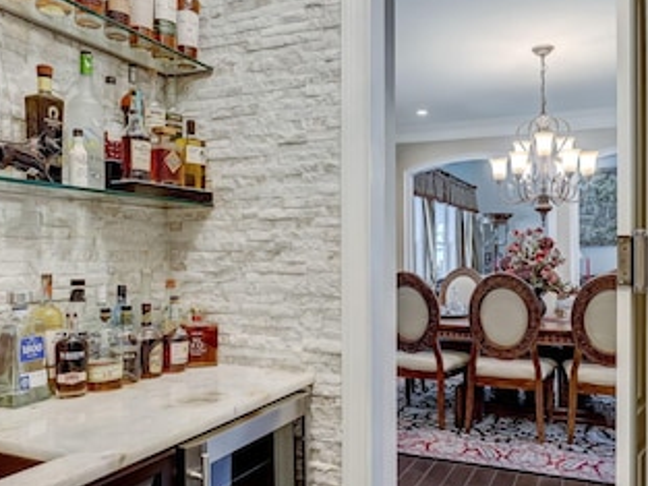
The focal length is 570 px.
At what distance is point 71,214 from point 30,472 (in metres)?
0.94

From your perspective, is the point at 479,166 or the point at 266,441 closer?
the point at 266,441

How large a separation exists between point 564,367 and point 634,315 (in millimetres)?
2809

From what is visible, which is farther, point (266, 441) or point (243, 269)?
point (243, 269)

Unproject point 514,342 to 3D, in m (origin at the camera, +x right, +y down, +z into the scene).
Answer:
(1.29, 0.67, 3.74)

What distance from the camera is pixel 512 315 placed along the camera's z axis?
12.3ft

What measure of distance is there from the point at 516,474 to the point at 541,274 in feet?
6.10

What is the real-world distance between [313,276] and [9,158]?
892mm

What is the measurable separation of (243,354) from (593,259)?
7718 millimetres

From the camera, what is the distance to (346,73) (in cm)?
182

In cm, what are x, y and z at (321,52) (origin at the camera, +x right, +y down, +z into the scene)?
(0, -61, 188)

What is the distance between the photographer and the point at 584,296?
11.3ft

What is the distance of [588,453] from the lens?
3.36 meters

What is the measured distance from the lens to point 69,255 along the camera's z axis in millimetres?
1807

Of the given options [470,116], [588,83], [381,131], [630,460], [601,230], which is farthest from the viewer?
[601,230]

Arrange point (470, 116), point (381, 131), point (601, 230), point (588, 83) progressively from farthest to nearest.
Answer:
point (601, 230), point (470, 116), point (588, 83), point (381, 131)

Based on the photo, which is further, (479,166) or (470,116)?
(479,166)

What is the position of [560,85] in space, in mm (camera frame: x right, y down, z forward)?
(2167, -1425, 5121)

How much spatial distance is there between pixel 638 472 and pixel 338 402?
887 millimetres

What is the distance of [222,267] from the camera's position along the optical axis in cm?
204

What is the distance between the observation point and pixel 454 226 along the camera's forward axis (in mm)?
8925

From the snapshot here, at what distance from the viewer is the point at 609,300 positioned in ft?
11.0

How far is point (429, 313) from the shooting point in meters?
3.98
